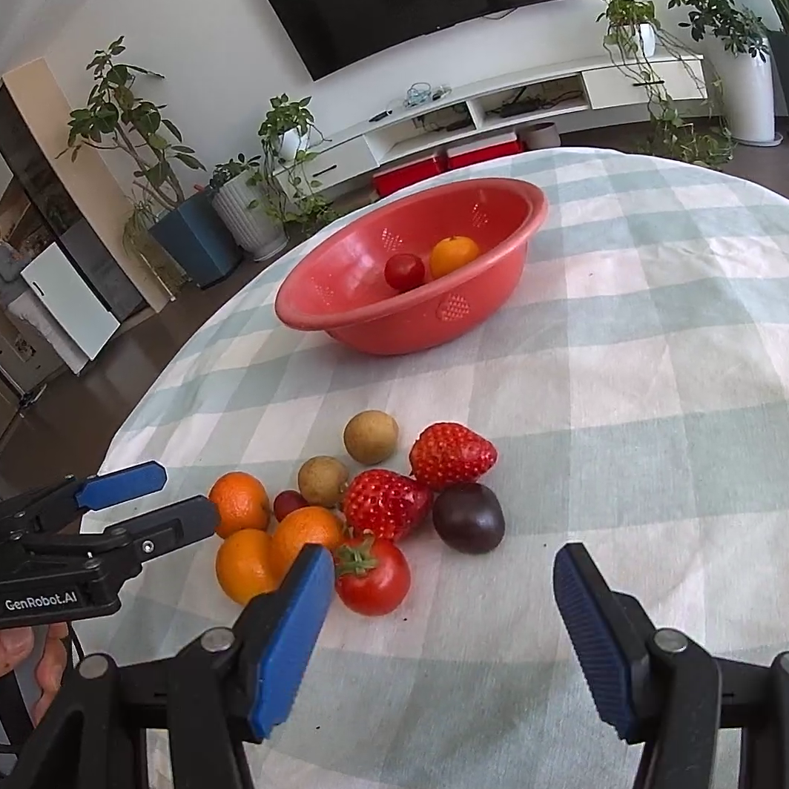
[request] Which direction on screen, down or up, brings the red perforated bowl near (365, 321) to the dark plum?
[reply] Down.
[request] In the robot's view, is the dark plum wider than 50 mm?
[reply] No.
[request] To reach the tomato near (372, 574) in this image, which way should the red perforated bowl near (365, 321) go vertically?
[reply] Down.
